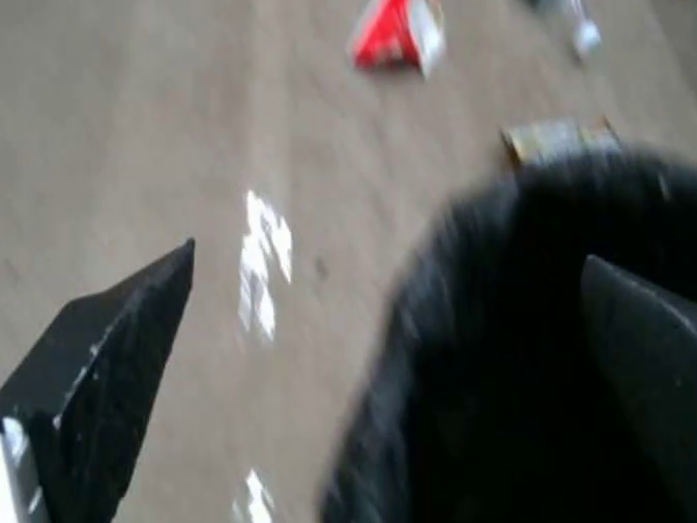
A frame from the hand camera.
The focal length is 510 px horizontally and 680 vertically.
What's the distance from my viewpoint to the spot at pixel [413, 175] (mm)?
588

I need to know which is nearer the camera, the spot at pixel [314, 219] or the spot at pixel [449, 79].
spot at pixel [314, 219]

From this vantage point, how far off is the spot at pixel [680, 106] (mm)?
746

How far does the camera sit from the spot at pixel [39, 148] (mm)?
507

